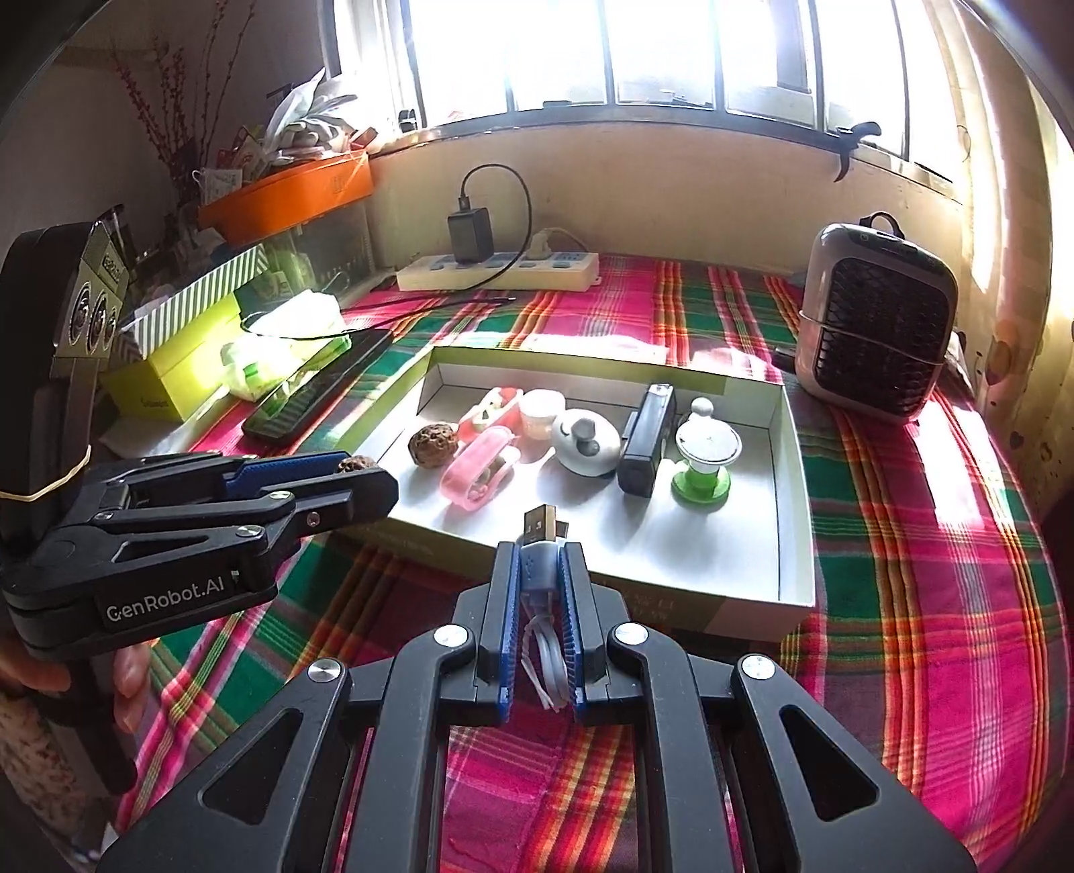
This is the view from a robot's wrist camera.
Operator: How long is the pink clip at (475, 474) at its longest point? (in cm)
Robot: ~4.8 centimeters.
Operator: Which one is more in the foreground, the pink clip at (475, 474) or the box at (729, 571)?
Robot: The box.
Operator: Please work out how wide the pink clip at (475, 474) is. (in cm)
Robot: ~2.7 centimeters.
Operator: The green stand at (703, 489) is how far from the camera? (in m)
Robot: ~0.204 meters.
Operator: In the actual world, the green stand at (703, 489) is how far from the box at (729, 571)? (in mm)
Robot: ~48 millimeters.
